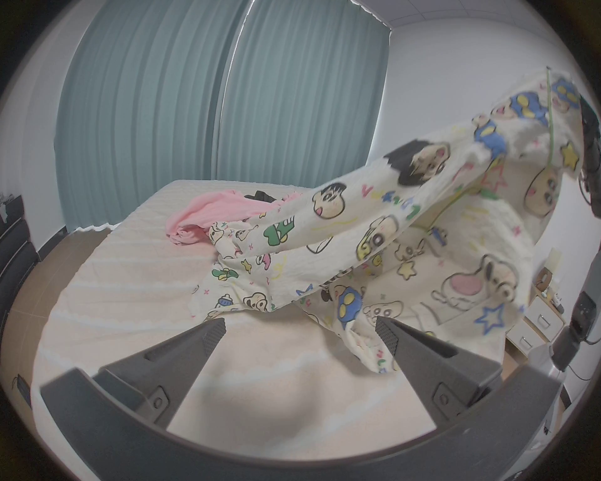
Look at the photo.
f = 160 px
**Question:** Need to know the nearer one: point (252, 201) or point (225, 172).
**Answer:** Point (252, 201).

**Question:** I'd like the distance from the camera to point (395, 378).
**Answer:** Around 14.1cm.

**Question:** How much distance lies between point (288, 288) and point (395, 378), point to point?
**Answer:** Around 17.6cm.

